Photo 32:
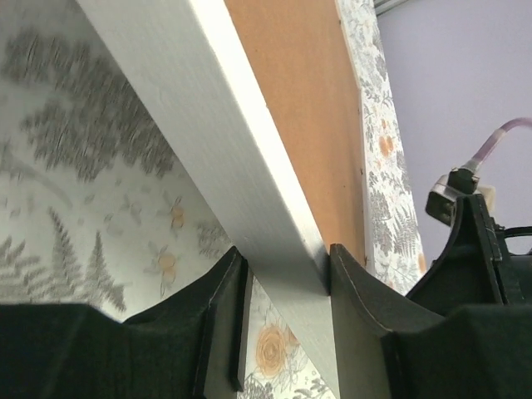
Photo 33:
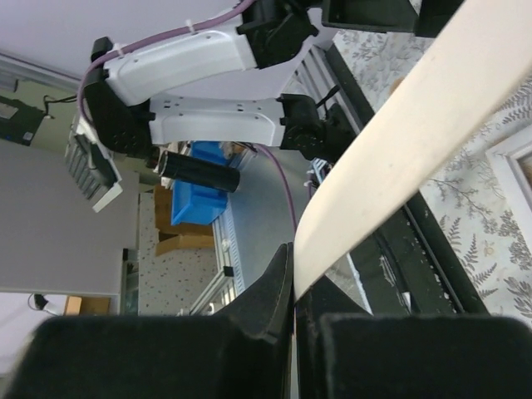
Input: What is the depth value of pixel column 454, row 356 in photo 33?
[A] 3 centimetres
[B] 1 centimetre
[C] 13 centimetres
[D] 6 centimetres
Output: [A]
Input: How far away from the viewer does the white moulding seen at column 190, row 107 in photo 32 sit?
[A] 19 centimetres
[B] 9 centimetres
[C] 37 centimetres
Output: [B]
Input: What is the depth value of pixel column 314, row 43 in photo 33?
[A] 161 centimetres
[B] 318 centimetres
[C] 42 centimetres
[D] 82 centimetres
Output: [D]
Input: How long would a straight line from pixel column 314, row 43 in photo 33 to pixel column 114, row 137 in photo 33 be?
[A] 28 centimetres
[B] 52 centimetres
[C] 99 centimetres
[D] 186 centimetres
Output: [B]
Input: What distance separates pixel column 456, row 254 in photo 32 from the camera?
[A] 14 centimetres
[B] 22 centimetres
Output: [B]
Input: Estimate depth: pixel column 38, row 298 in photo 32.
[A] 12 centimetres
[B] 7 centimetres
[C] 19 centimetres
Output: [C]
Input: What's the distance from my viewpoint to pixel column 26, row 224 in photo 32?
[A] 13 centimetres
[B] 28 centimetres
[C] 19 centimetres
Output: [C]
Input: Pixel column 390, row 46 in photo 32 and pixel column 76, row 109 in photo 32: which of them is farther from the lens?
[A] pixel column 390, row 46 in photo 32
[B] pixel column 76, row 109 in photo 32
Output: [A]
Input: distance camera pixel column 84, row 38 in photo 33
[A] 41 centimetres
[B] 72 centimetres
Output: [B]
